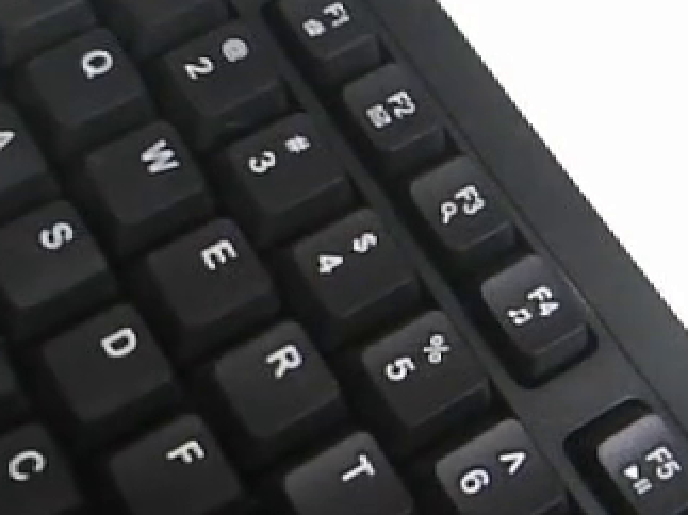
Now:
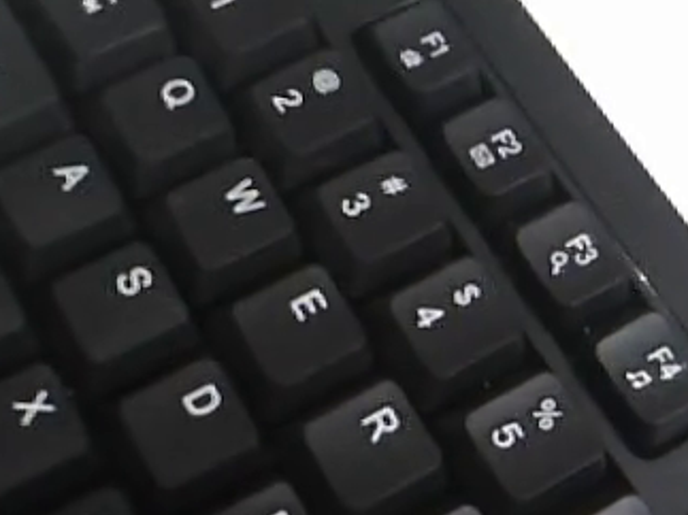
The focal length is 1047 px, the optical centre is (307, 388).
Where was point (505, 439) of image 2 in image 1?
[398, 372]
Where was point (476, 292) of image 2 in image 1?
[372, 240]
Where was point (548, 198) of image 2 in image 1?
[439, 154]
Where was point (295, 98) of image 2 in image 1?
[206, 66]
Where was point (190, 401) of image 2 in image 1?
[109, 343]
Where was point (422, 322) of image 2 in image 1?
[323, 268]
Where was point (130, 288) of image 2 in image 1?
[53, 242]
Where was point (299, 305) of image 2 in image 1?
[210, 255]
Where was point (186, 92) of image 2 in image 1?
[104, 62]
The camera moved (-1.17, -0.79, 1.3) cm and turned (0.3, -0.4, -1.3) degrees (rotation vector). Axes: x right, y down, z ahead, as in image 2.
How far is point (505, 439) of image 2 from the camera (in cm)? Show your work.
Same point in image 1: (398, 372)
Lens distortion: small
Corrected for the turn = (398, 372) rotated by (-0.3, 0.4, 1.3) degrees = (406, 380)
Disparity in x = 406 - 505 = -99 px
Pixels from centre = 406 - 307 = 99 px
Depth = (focal length * move right - pixels from centre * move ahead) / disparity = (1047 * (-1.17) - 99 * 1.3) / (-99) = (-1224.99 - 128.7) / (-99) = -1353.69 / (-99) = 13.7 cm
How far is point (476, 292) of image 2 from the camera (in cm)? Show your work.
Same point in image 1: (372, 240)
Lens distortion: small
Corrected for the turn = (372, 240) rotated by (-0.3, 0.4, 1.3) degrees = (383, 247)
Disparity in x = 383 - 476 = -93 px
Pixels from centre = 383 - 307 = 76 px
Depth = (focal length * move right - pixels from centre * move ahead) / disparity = (1047 * (-1.17) - 76 * 1.3) / (-93) = (-1224.99 - 98.8) / (-93) = -1323.79 / (-93) = 14.2 cm
